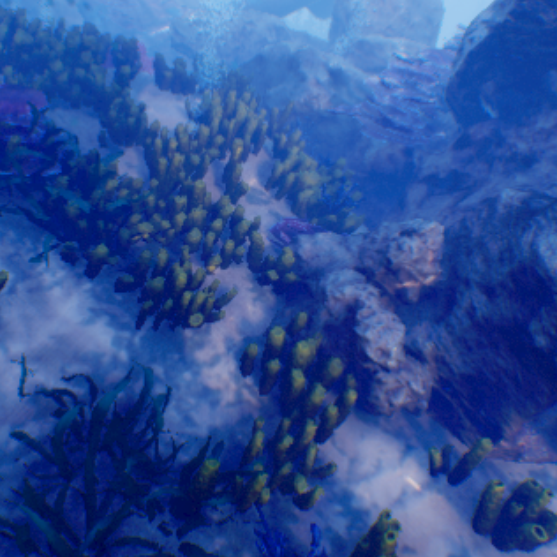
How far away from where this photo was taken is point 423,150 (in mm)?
9248

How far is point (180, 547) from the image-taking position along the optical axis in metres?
4.62

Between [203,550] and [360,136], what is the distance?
7744 mm

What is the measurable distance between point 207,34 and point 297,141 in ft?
25.3

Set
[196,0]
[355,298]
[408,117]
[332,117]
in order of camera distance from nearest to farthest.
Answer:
[355,298] → [408,117] → [332,117] → [196,0]

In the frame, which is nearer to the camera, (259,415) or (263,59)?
(259,415)

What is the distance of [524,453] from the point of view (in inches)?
256

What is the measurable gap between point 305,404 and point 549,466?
2.95m

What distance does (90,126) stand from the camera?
313 inches

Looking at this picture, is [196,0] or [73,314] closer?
[73,314]

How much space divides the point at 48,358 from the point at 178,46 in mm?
12079

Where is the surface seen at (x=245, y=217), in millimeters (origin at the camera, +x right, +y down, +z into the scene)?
(-472, -854, 7662)

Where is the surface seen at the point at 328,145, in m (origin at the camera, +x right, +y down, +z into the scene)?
(0.93, -2.61, 10.88)

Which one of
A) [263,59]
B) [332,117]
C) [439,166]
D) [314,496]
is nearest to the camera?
[314,496]

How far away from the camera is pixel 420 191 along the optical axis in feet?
28.2

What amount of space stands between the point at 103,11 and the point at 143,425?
624 inches

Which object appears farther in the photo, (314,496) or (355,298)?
(355,298)

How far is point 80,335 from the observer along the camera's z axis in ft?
18.6

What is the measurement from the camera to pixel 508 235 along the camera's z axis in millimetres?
5957

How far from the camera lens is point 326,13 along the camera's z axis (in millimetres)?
20359

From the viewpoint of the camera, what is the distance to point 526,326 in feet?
17.4

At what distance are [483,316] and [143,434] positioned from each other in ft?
11.6

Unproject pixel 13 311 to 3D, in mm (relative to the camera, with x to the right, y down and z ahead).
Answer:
(-2679, 316, 5496)
